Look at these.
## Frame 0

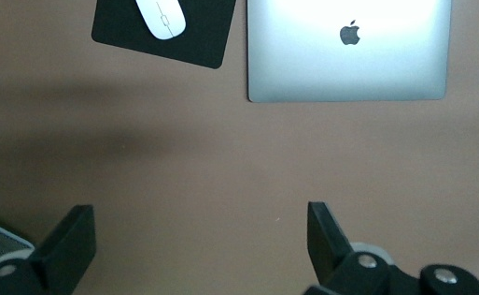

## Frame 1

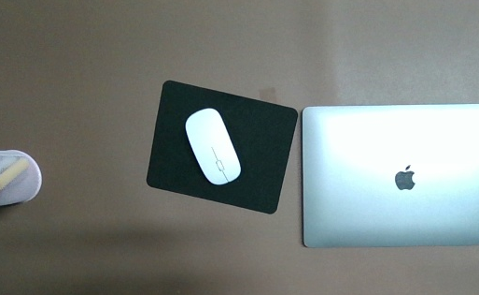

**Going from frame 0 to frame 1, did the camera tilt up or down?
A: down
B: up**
B: up

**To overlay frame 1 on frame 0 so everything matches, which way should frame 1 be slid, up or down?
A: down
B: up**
B: up

